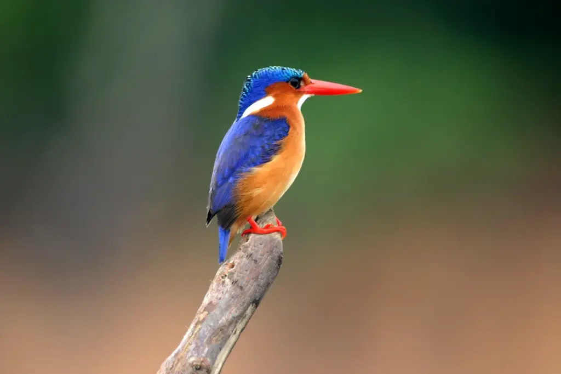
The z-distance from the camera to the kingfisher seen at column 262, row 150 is 45.0 cm.
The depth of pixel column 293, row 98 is 47.3 cm.
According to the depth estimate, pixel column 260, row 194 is 44.6 cm from the camera.
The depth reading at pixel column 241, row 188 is 44.4 cm.
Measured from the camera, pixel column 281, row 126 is 45.8 cm away.
